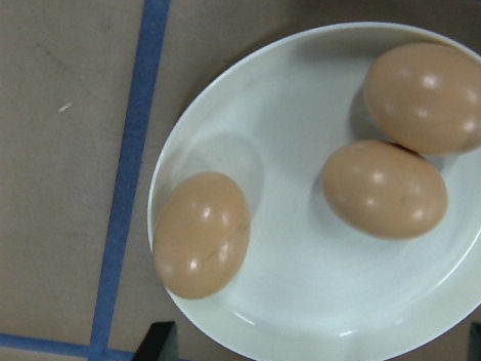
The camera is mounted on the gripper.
**Question:** Tell me the width of one of the eggs in the real world. Roughly is fine.
**Answer:** 4 cm

**Question:** If you measured one of the eggs with a tape, what would you get along its longest side? Roughly is fine.
**Answer:** 5 cm

**Question:** What's nearer the camera in this picture, the eggs or the plate?
**Answer:** the eggs

